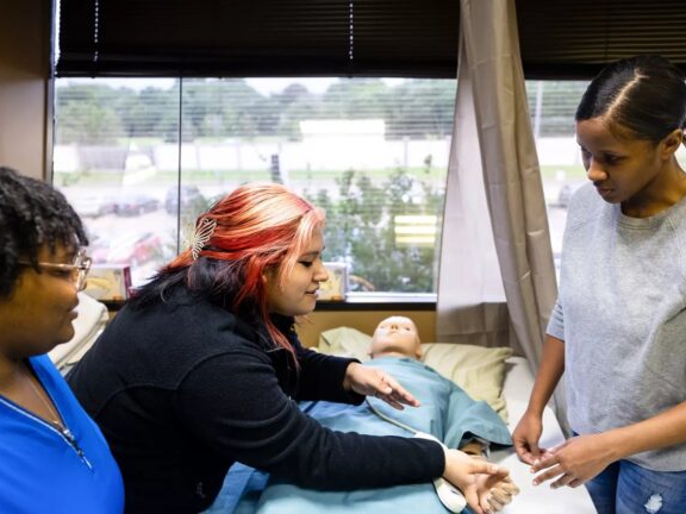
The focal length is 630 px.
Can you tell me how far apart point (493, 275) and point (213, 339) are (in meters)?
1.48

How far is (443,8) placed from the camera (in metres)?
2.41

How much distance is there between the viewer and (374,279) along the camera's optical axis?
2616 mm

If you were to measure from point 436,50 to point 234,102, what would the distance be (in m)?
0.83

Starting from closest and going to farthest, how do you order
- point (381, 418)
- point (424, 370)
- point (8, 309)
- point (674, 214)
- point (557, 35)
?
point (8, 309) → point (674, 214) → point (381, 418) → point (424, 370) → point (557, 35)

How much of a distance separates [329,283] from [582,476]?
145 centimetres

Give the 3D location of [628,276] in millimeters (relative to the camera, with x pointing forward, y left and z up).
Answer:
(1115, -512, -35)

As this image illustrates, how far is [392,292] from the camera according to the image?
2614 millimetres

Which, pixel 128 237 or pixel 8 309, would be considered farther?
pixel 128 237

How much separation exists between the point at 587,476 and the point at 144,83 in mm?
2196

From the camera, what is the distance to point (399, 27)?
2.43m

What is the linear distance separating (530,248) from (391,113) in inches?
35.4

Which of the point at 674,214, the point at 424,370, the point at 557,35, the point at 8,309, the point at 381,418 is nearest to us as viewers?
the point at 8,309

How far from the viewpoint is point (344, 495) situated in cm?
115

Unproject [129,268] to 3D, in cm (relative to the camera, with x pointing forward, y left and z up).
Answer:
(248, 82, -4)

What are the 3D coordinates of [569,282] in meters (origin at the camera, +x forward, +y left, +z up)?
(1.24, -0.45, -0.05)

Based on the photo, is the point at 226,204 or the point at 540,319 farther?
the point at 540,319

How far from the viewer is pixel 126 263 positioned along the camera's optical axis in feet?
8.66

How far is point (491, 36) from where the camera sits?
6.05 feet

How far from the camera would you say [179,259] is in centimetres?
121

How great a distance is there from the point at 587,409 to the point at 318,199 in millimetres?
1585

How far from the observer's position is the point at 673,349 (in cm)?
107

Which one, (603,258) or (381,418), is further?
(381,418)
